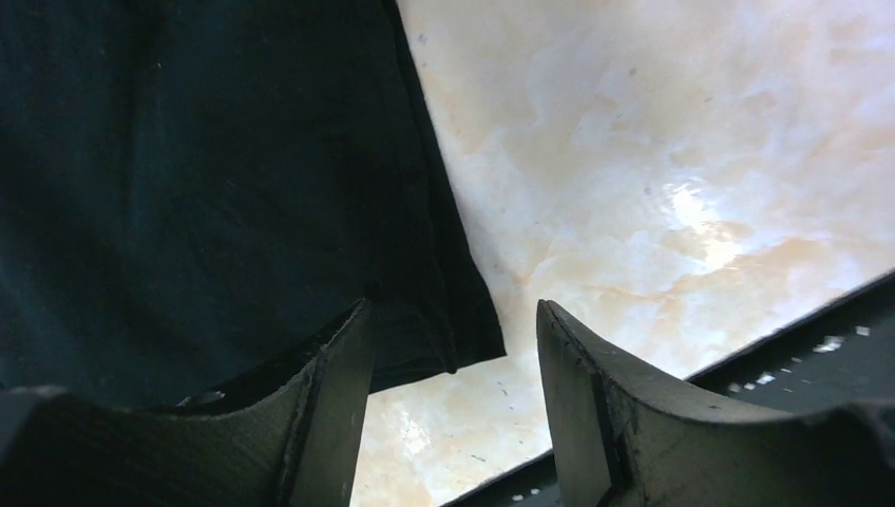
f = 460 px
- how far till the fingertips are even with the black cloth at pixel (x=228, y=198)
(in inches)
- 1.7 inches.
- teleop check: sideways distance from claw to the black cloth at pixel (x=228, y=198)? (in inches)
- 3.3 inches left.
